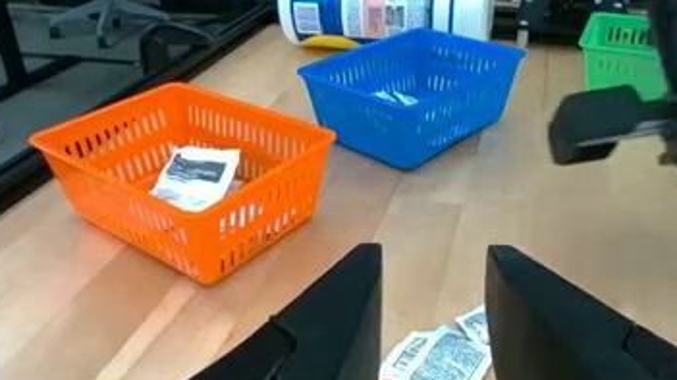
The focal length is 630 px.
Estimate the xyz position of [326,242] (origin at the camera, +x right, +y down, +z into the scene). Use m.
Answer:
(-0.006, 0.031, 0.380)

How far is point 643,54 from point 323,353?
0.510 meters

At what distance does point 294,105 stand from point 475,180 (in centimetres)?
20.0

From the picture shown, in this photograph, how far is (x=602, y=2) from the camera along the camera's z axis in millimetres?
655

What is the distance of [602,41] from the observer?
1.898 feet

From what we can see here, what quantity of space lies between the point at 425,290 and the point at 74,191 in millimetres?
219

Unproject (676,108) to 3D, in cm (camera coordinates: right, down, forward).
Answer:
(17.5, -4.2, 31.1)

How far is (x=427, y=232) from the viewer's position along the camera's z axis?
383mm

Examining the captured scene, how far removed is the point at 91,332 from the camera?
0.323 meters

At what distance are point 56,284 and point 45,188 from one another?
0.121 metres

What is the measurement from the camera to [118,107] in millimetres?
427

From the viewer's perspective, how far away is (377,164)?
1.513ft

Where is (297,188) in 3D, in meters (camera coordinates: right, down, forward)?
(-0.023, -0.001, 0.370)

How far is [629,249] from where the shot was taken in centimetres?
35.7

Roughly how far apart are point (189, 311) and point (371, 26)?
37.3cm

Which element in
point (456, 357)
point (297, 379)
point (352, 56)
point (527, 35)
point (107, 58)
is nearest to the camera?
point (297, 379)

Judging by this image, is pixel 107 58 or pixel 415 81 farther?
pixel 107 58

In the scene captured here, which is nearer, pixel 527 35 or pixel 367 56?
pixel 367 56

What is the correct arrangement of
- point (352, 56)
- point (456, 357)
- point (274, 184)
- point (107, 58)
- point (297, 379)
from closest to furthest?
1. point (297, 379)
2. point (456, 357)
3. point (274, 184)
4. point (352, 56)
5. point (107, 58)

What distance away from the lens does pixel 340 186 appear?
0.437 metres

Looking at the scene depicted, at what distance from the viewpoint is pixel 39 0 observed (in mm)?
3210

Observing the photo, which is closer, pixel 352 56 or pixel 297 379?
pixel 297 379

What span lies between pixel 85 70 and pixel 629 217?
8.937 ft
